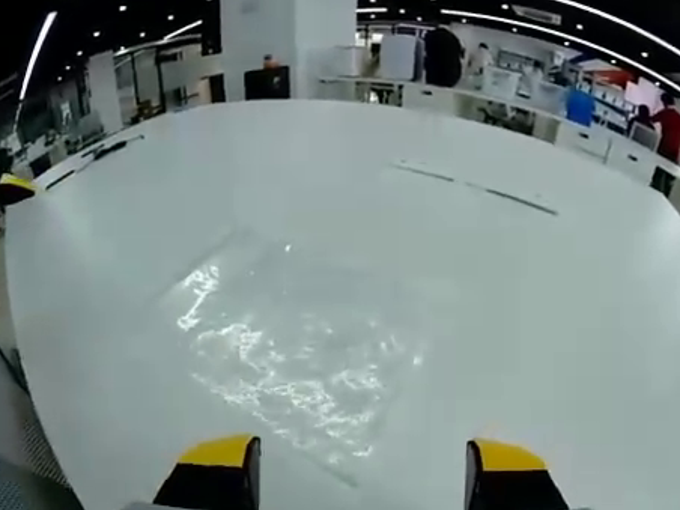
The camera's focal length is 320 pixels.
**Please tell me the depth of the white worktop at pixel <555, 294> as seen from the camera.
(a) 0.26 metres
(b) 0.13 metres**
a

**Need the farther of pixel <115, 248> and pixel <319, 489> from the camera.
(a) pixel <115, 248>
(b) pixel <319, 489>**
a

**Find the depth of pixel <262, 382>.
(a) 0.38 metres
(b) 0.20 metres**
b

**Give me the depth of pixel <324, 456>.
(a) 0.08 metres
(b) 0.16 metres**
b

**which of pixel <545, 388> and pixel <527, 298> does the camera see from farther away
(a) pixel <545, 388>
(b) pixel <527, 298>**
b

**please estimate depth for pixel <270, 372>
(a) 0.21 metres
(b) 0.13 metres**
a

